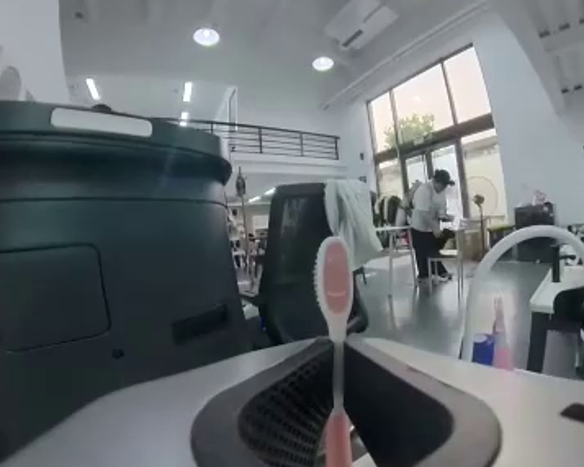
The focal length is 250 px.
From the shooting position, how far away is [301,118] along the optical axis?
6.25 m

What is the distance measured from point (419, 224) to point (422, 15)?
4661 mm

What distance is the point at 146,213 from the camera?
35.9 centimetres

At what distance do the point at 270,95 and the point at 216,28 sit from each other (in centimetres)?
211.8

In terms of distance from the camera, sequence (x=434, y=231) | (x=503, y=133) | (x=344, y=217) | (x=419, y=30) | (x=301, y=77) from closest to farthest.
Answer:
(x=344, y=217), (x=434, y=231), (x=503, y=133), (x=419, y=30), (x=301, y=77)

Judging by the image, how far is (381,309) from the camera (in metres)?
2.27

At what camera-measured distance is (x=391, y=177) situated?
560.4 centimetres

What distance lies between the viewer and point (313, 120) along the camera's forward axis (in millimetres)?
6348

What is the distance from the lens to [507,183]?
3.16 m

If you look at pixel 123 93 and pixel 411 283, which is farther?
pixel 123 93

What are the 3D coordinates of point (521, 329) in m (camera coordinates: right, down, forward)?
(1.643, 0.758, 1.303)

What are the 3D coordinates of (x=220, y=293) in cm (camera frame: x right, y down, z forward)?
(-13.5, 11.1, 45.8)

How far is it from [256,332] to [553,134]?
4.77 m

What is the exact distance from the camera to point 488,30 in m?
2.80

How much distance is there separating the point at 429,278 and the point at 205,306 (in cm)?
305.1

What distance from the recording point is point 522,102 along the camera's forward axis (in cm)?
266.7

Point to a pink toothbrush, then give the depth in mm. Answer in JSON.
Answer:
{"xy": [334, 404], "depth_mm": 102}

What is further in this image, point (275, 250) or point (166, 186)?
point (275, 250)
